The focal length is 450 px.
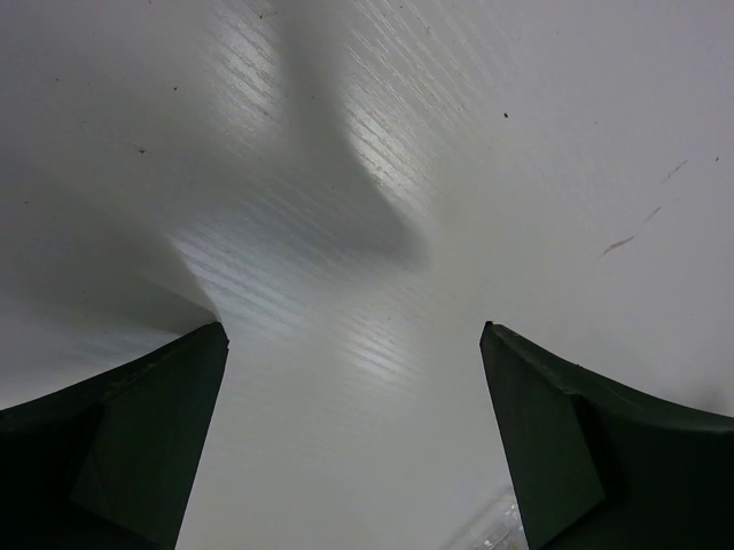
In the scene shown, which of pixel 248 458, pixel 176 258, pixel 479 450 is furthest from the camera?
pixel 479 450

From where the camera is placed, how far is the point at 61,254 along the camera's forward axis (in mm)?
114

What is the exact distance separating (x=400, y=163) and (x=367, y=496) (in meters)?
0.21

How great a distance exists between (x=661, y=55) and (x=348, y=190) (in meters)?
0.12

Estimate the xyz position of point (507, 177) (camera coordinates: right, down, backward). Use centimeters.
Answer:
(4.8, -3.5, -15.9)

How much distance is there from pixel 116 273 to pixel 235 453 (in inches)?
4.06

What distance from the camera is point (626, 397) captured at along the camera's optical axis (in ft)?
0.27

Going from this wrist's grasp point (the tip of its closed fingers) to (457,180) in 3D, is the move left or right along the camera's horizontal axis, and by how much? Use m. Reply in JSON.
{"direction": "right", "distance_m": 0.036}

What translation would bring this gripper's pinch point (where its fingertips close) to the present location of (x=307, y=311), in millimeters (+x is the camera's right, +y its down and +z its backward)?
(-16, -6, -10)

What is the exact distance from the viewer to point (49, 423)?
70 millimetres

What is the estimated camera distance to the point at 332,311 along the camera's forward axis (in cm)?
16.4

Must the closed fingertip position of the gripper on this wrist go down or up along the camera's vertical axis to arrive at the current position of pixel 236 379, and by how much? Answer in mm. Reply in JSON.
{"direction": "down", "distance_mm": 20}

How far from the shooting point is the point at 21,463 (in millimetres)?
63

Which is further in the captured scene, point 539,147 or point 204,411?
point 539,147

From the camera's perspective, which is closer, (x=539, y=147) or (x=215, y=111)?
(x=215, y=111)

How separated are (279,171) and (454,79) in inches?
2.23

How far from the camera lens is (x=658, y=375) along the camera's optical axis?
341 millimetres

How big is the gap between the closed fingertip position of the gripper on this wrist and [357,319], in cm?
2.3

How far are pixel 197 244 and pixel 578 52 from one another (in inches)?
5.14

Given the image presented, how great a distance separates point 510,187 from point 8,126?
14.5cm

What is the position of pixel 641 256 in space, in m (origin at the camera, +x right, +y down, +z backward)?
(0.138, -0.010, -0.228)

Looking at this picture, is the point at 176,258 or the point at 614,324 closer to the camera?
the point at 176,258

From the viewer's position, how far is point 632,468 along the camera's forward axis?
0.06 meters

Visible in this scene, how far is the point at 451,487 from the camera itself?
12.14 inches

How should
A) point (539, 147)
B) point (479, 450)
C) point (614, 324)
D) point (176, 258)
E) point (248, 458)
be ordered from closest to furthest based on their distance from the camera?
point (176, 258) < point (539, 147) < point (248, 458) < point (614, 324) < point (479, 450)

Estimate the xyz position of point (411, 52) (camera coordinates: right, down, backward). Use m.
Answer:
(0.011, -0.059, -0.119)

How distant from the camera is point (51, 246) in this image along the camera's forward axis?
11.2cm
